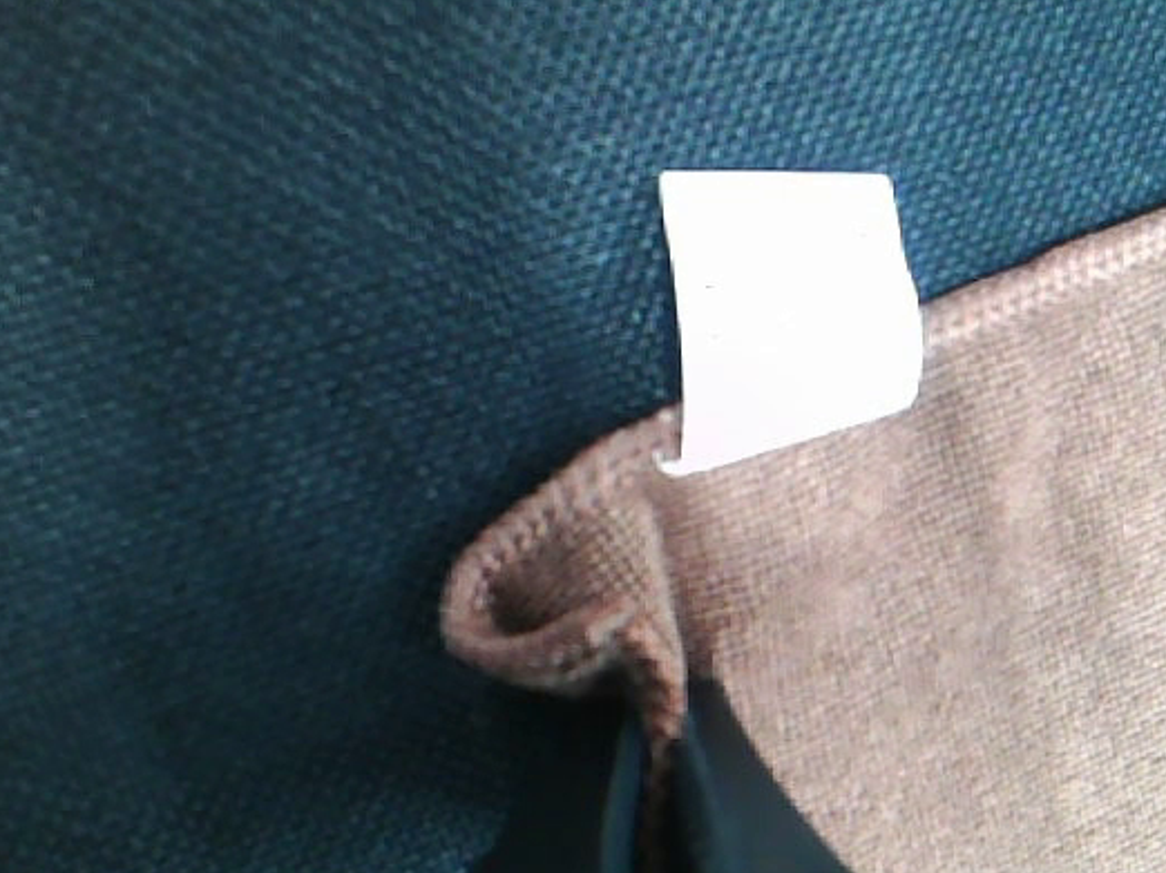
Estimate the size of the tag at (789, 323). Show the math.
Real span ~ 2.8 cm
Edge pixels: (788, 172), (791, 442)
Span in pixels = sqrt((791 - 788)**2 + (442 - 172)**2) = 270 px
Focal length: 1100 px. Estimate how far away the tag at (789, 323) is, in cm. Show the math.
Distance from the camera = focal length * real span / span in pixels = 1100 * 2.8 / 270 = 11.4 cm
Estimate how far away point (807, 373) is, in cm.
11.8
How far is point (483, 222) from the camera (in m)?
0.11
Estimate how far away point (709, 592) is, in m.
0.12
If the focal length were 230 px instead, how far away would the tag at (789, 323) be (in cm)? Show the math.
Distance from the camera = focal length * real span / span in pixels = 230 * 2.8 / 270 = 2.4 cm
